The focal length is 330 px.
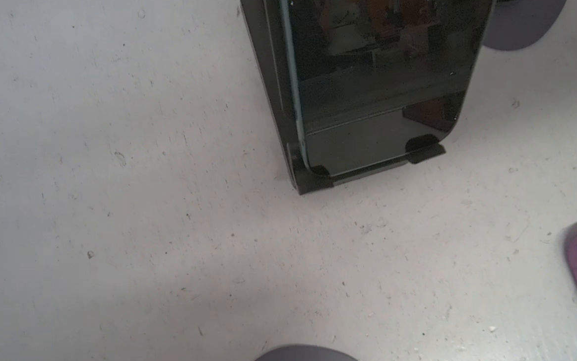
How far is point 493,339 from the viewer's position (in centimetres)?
15.9

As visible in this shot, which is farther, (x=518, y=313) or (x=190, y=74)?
(x=190, y=74)

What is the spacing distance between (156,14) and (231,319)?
0.17m

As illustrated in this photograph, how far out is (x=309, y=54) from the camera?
0.12m

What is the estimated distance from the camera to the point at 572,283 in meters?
0.17

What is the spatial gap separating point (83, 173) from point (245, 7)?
0.402ft

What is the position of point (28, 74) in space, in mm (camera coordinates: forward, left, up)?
(201, 139, 50)

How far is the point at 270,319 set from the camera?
16.3 centimetres

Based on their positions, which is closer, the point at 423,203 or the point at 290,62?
the point at 290,62

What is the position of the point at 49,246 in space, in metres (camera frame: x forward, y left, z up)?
(0.175, 0.120, -0.033)

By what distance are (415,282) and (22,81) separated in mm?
233

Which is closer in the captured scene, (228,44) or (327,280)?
(327,280)

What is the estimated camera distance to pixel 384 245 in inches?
6.84

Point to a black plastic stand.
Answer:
(264, 68)

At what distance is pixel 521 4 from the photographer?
0.706 feet

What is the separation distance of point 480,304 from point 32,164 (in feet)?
0.80

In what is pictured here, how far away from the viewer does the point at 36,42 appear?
20.7cm

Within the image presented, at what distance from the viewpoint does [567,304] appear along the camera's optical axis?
0.538ft
